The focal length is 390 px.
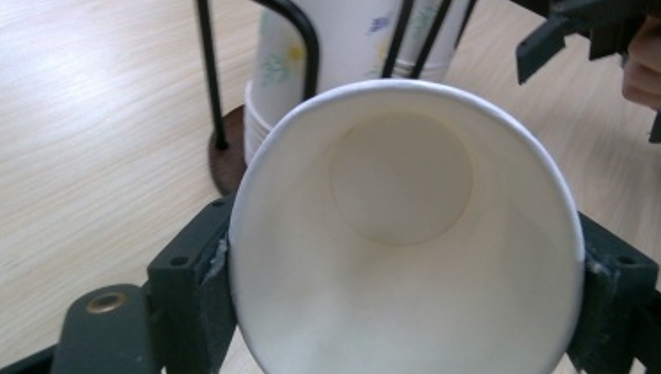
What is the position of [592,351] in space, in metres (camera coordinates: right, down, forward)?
(0.048, 0.030, 0.068)

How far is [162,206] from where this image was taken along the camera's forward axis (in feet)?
0.728

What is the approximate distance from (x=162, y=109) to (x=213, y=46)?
0.343ft

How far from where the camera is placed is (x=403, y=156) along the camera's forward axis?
0.116 m

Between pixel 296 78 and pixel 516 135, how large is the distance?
119 mm

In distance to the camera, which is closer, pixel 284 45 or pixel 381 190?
pixel 381 190

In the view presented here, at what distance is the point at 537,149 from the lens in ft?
0.219

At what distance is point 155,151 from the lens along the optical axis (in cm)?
24.6

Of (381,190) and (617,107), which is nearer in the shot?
(381,190)

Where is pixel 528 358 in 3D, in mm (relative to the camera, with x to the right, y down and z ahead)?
(39, 34, 74)

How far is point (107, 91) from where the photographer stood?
274 millimetres

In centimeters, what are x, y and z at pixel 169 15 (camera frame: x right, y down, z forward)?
(-14.4, -15.4, 35.1)

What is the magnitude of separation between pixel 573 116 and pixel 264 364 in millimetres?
402

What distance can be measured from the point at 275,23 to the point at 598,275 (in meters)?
0.146

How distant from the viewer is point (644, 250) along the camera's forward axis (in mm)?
270

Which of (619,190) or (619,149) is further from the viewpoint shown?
(619,149)

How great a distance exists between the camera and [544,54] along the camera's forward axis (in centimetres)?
23.6

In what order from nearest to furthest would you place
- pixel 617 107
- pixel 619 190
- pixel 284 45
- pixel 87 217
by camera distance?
pixel 284 45 < pixel 87 217 < pixel 619 190 < pixel 617 107

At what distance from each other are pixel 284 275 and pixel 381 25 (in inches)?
4.73

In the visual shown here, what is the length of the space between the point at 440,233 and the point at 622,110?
0.402 m

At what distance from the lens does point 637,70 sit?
0.252 metres

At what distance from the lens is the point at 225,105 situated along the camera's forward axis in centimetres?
28.7

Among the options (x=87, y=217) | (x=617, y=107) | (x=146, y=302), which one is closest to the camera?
(x=146, y=302)
